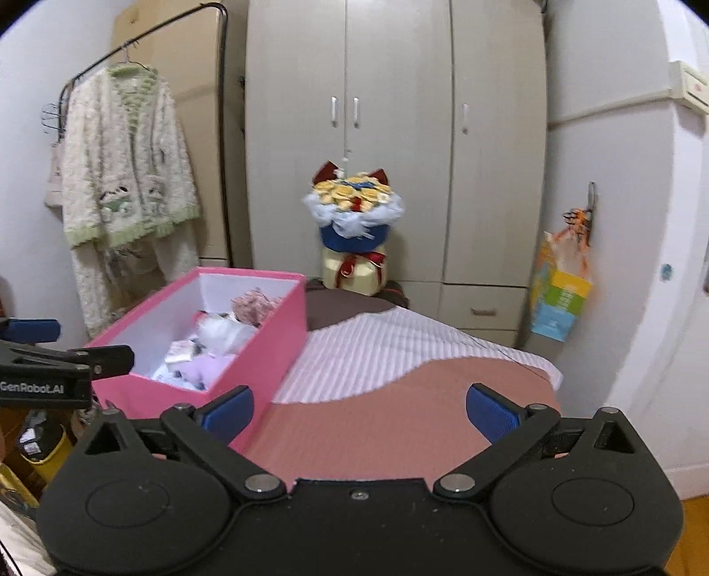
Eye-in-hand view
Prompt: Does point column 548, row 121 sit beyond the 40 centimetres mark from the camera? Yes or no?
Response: Yes.

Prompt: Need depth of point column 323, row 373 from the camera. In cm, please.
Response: 46.0

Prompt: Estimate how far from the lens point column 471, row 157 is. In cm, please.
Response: 96.3

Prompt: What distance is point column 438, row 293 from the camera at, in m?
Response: 1.198

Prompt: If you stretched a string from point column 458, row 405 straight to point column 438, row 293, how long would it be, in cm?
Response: 83.2

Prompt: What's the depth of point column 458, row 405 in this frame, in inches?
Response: 16.0

